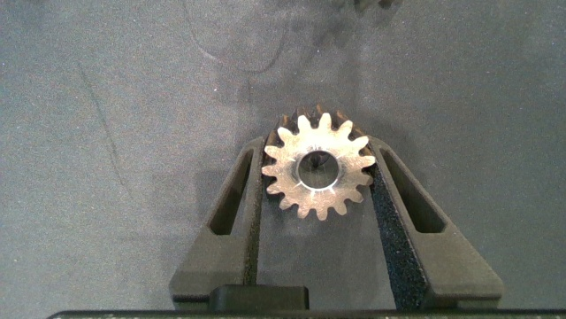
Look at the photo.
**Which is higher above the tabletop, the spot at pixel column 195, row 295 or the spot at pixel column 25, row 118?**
The spot at pixel column 195, row 295 is higher.

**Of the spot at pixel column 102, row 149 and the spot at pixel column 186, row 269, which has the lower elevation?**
It's the spot at pixel column 102, row 149.

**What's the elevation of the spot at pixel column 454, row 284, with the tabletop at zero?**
It's 7.0 cm up.

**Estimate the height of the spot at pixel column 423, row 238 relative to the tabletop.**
Its height is 5.8 cm.

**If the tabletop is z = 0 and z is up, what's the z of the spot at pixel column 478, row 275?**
It's 6.8 cm up.

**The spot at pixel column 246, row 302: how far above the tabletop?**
Its height is 7.7 cm.

